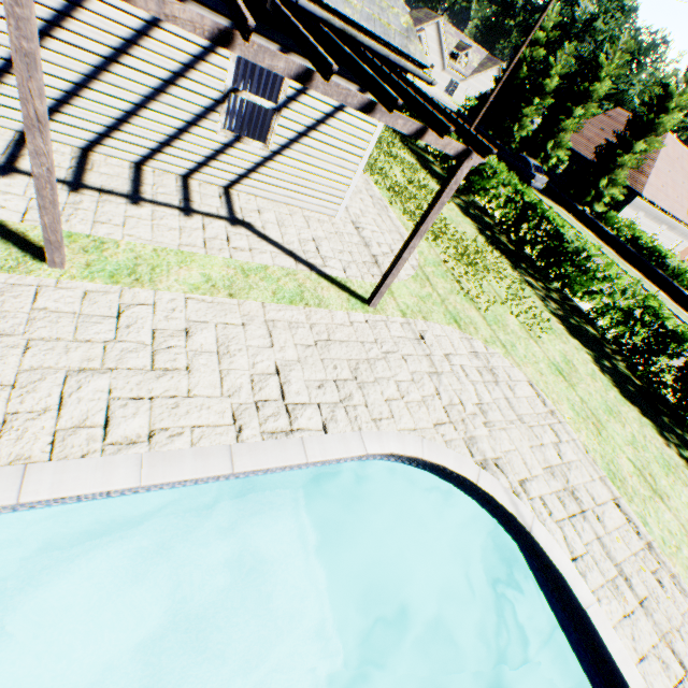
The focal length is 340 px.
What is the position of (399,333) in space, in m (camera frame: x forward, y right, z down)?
(6.54, 1.05, -0.19)

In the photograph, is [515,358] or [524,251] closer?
[515,358]

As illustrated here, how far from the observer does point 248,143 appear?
22.1ft

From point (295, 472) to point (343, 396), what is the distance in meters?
1.22

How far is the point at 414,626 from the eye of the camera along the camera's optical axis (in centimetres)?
616

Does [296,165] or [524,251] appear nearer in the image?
[296,165]

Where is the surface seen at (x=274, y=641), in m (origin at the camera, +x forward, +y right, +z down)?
(5.10, -1.03, 4.40)

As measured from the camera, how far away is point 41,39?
16.1 ft

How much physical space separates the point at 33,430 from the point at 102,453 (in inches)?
23.6

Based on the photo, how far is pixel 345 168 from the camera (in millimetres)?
7727

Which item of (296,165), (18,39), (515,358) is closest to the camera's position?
(18,39)

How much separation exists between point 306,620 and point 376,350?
4.44m

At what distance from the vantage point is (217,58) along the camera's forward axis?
5637 mm

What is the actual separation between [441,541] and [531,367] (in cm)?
441

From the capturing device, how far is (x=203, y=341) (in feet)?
14.8

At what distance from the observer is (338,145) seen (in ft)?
23.9

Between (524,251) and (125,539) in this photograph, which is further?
(524,251)

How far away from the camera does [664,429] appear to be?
889 cm

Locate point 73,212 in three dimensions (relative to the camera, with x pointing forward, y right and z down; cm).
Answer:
(500, -393, -191)

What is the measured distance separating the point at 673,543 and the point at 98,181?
38.0 ft

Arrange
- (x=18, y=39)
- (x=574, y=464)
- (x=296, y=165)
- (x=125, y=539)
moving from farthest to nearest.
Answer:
(x=296, y=165) → (x=574, y=464) → (x=125, y=539) → (x=18, y=39)

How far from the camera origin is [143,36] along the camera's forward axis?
17.0 ft

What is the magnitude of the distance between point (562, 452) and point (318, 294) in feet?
17.5
